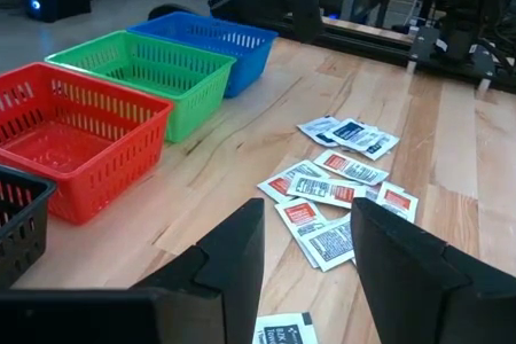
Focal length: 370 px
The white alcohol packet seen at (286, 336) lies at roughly 208 mm from the camera.
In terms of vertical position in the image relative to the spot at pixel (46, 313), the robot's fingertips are further up.
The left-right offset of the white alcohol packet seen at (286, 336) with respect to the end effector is 5 mm to the left.
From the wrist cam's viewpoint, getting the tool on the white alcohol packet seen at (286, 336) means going down.
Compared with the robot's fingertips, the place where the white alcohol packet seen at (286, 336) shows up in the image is lower.
